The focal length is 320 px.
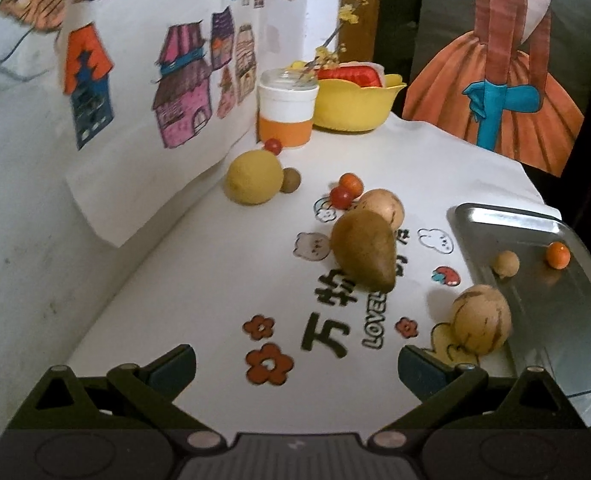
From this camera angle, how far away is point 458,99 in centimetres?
76.2

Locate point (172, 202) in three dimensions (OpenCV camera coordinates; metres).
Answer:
(-0.117, -0.037, 0.287)

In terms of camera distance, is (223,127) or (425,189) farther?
(425,189)

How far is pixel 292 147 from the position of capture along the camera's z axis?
453 mm

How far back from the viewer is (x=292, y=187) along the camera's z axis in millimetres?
353

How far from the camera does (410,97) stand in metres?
0.805

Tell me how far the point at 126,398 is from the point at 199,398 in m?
0.115

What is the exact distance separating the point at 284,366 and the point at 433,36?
882 mm

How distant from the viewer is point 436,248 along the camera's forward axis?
0.985ft

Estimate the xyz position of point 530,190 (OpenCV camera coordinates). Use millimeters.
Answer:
(420, -100, 451)

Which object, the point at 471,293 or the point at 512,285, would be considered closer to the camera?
the point at 471,293

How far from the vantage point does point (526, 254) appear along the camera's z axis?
11.86 inches

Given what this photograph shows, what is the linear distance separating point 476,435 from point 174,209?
0.978 feet

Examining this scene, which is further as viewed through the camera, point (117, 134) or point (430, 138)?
point (430, 138)

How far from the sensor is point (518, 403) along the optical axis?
6.0 centimetres

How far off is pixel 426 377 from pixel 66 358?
0.231 m

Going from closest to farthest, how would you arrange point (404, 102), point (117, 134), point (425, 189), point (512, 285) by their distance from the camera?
point (117, 134)
point (512, 285)
point (425, 189)
point (404, 102)

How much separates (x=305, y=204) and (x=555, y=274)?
307 mm

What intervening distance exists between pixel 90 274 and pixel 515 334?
347 millimetres

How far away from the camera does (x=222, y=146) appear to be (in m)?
0.335

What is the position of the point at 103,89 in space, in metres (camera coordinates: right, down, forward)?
(-0.128, -0.105, 0.168)

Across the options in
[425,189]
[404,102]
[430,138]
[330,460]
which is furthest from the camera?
[404,102]

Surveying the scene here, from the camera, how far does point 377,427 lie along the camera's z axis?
16.2cm
